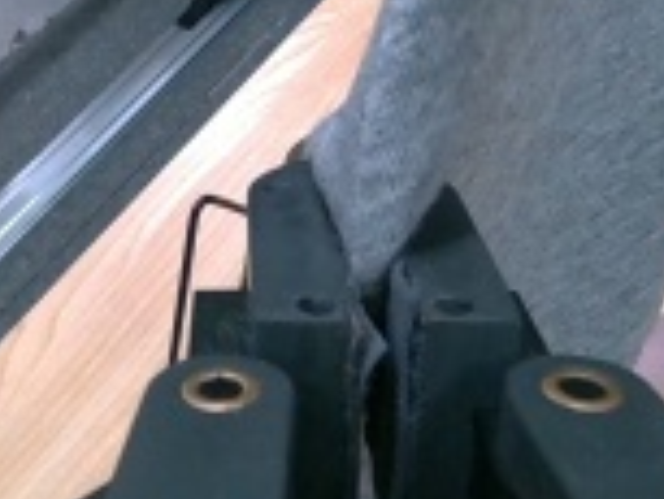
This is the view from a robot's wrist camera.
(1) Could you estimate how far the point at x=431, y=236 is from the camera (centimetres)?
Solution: 9.6cm
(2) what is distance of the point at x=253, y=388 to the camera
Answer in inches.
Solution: 2.9in
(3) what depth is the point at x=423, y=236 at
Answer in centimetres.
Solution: 9.6cm
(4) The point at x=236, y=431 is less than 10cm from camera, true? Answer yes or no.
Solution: yes
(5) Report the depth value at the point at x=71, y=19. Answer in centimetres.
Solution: 154.4cm
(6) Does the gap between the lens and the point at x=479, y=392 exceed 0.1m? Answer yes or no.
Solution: no
